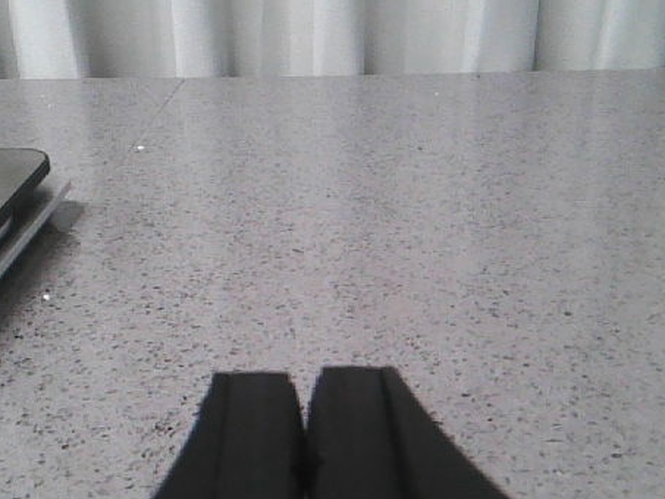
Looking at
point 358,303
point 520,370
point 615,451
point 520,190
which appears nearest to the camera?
point 615,451

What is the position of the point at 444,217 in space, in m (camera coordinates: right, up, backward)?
(0.060, 0.017, -0.394)

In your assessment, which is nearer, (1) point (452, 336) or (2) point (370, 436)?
(2) point (370, 436)

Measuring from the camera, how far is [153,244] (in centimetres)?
36.5

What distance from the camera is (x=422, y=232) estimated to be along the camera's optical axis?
37.7 cm

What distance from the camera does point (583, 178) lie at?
0.44 m

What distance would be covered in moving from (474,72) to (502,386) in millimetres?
474

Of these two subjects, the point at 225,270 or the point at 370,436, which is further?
the point at 225,270

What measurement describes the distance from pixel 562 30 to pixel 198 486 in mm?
694

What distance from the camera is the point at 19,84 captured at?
25.92 inches

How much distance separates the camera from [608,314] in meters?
0.31

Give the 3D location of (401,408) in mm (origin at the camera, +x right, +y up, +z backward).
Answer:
(9, -21, -96)

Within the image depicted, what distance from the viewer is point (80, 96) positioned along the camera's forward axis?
0.62 m

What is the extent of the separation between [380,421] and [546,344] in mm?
209

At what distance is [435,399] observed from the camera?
257 mm

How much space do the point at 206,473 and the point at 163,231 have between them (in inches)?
12.17

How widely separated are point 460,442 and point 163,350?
4.66 inches

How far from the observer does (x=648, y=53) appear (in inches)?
26.75

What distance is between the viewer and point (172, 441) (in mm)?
238

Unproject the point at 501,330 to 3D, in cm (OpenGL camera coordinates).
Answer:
(6.7, -3.2, -29.6)

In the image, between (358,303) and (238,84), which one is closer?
(358,303)

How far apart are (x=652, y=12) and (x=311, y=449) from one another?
68.2 centimetres

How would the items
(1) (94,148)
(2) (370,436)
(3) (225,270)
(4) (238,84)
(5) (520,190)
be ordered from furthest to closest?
(4) (238,84)
(1) (94,148)
(5) (520,190)
(3) (225,270)
(2) (370,436)
